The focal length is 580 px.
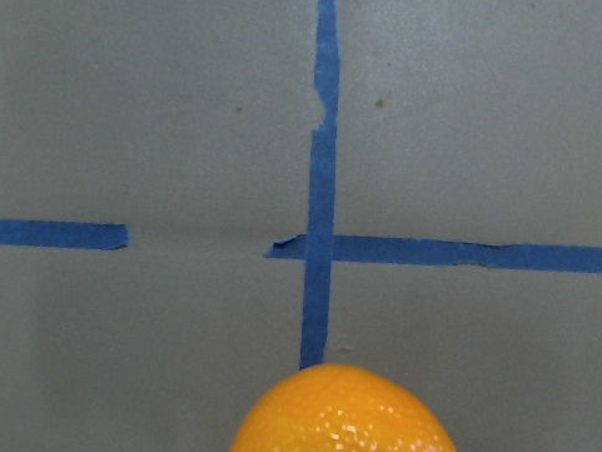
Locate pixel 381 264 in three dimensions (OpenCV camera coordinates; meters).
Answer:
(0.030, 0.015, 0.220)

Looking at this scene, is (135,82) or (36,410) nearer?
(36,410)

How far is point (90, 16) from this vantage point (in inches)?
9.27

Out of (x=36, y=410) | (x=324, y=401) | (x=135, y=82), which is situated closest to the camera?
(x=324, y=401)

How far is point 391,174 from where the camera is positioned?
0.225 meters

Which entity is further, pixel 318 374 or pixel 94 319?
pixel 94 319

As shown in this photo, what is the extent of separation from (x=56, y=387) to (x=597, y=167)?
222 millimetres

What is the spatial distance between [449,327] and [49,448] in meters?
0.154

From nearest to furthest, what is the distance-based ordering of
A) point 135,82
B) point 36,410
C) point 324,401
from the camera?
point 324,401 → point 36,410 → point 135,82

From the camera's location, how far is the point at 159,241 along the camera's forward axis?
0.221 m

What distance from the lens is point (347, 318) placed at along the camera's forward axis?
21.6 cm

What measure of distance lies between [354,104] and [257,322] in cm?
9.3

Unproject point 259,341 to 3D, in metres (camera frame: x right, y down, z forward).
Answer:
(-0.015, 0.043, 0.215)

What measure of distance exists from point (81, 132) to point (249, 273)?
3.40 inches

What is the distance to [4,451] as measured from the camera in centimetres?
20.8

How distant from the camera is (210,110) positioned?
0.229 meters

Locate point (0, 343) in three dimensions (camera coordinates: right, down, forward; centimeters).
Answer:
(-11.2, 4.4, 21.5)

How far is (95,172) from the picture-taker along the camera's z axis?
22.5 cm

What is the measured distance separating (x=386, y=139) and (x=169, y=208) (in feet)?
0.289

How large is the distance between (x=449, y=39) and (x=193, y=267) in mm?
135

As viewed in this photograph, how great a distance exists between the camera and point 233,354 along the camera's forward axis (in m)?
0.214

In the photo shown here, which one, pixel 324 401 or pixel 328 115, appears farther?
pixel 328 115

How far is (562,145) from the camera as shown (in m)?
0.227
